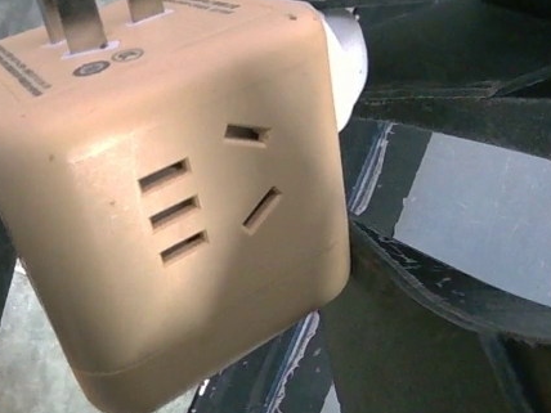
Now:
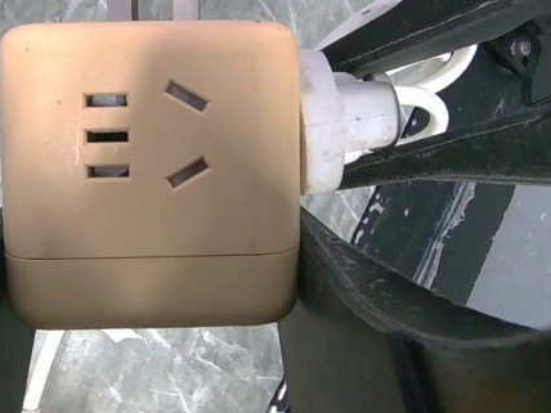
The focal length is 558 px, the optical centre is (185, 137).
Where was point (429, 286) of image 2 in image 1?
[374, 184]
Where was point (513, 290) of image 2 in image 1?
[450, 175]
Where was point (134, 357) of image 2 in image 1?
hidden
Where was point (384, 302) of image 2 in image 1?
on the gripper
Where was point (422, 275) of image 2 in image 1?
[368, 174]
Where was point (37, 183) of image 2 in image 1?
moved
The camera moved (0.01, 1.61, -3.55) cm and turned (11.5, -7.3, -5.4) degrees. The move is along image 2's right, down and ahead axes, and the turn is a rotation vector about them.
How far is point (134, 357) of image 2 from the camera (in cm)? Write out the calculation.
In image 1: hidden, so can't triangulate
Depth ≈ 29.7 cm
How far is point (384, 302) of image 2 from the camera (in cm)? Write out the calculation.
In image 1: it moves with the camera, so can't triangulate
Depth ≈ 7.8 cm
